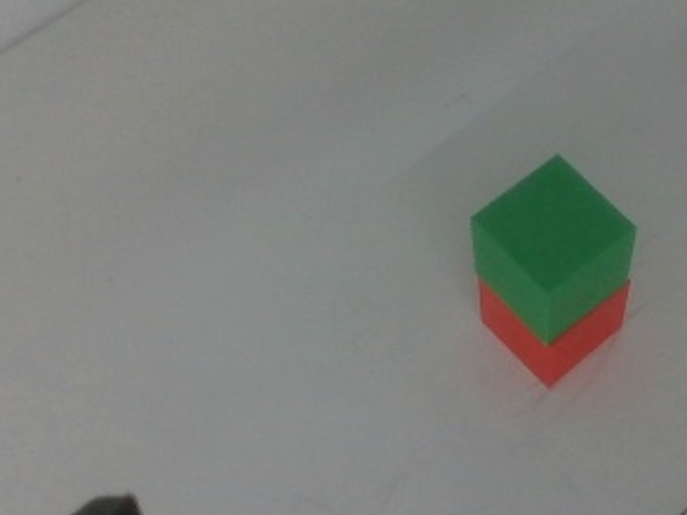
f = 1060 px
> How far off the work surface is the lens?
474 millimeters
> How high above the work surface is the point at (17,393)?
0 millimeters
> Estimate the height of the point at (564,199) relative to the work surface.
113 millimeters
